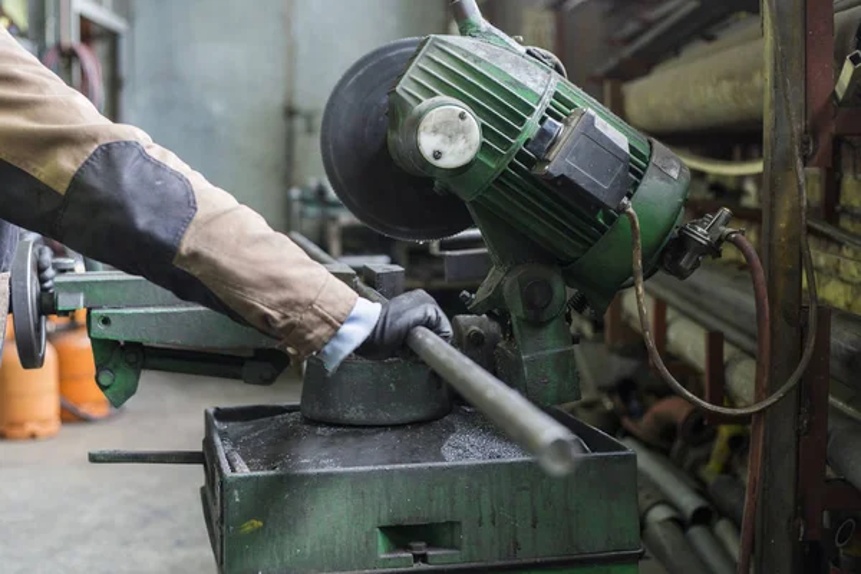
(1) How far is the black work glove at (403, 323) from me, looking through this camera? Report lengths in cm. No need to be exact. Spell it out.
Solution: One hundred eighty-eight centimetres.
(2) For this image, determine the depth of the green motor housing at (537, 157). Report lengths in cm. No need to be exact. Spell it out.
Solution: Two hundred six centimetres.
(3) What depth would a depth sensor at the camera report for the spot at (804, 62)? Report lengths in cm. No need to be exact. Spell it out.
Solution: Two hundred twenty-five centimetres.
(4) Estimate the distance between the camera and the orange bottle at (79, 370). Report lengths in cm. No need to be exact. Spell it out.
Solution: Four hundred ninety-five centimetres.
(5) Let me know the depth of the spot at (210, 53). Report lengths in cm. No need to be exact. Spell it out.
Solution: Six hundred forty centimetres.
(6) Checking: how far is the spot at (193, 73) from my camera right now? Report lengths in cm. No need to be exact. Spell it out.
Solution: Six hundred forty-two centimetres.
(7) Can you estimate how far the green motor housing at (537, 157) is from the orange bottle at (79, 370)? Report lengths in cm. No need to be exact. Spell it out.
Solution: Three hundred seventeen centimetres.
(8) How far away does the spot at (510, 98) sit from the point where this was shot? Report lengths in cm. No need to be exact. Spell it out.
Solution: Two hundred seven centimetres.
